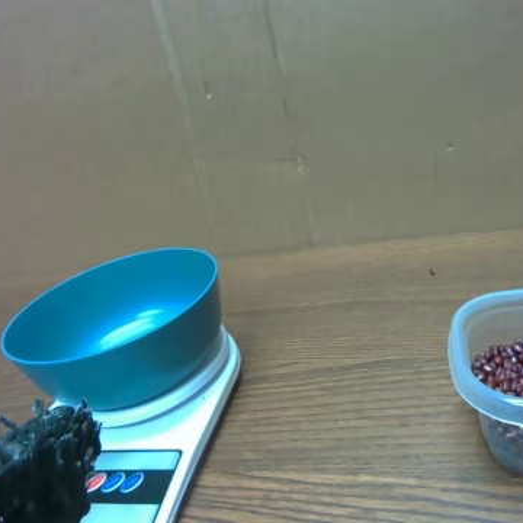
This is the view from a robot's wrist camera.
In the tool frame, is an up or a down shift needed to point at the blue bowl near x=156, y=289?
Down
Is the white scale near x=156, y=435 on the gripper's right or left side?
Left
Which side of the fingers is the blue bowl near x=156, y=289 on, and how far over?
16.7cm left
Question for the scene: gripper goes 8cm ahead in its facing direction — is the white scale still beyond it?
Yes
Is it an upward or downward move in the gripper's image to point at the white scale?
Down
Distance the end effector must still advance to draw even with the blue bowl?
Approximately 32.5cm
